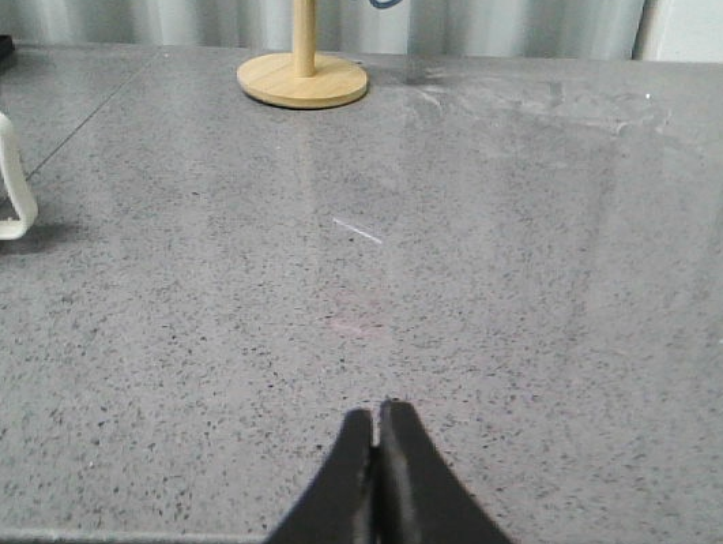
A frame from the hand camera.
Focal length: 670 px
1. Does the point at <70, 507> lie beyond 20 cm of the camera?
Yep
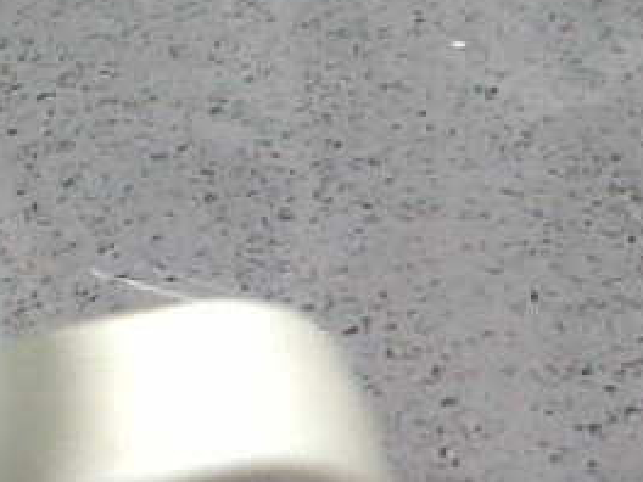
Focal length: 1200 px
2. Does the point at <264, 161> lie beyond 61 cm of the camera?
Nope
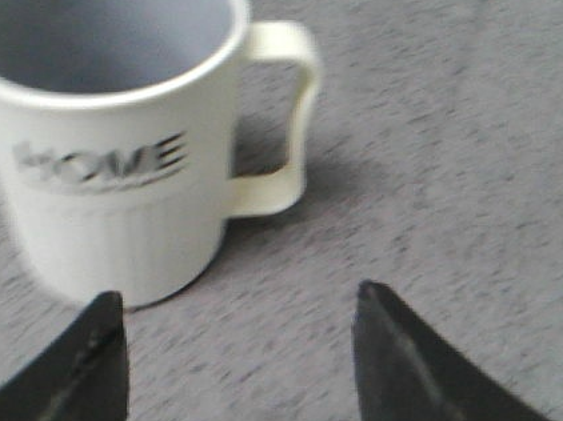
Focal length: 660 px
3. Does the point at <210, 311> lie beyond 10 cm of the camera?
Yep
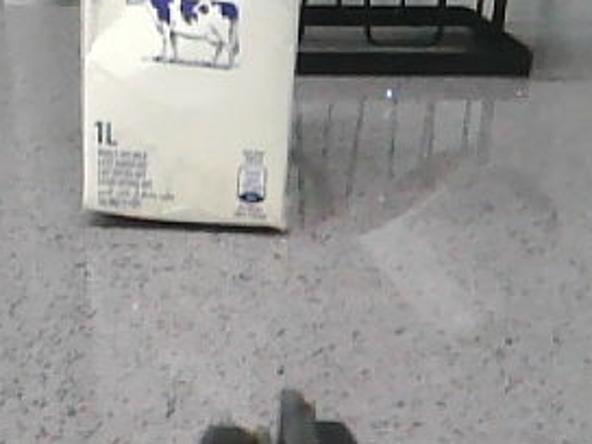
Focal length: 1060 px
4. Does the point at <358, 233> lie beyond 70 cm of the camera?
Nope
